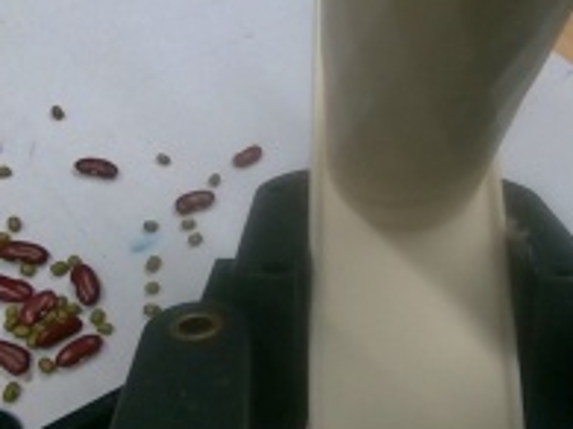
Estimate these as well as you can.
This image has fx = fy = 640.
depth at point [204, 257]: 9.6 inches
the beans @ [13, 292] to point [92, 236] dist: 1.3 inches
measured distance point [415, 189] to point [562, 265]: 0.9 inches
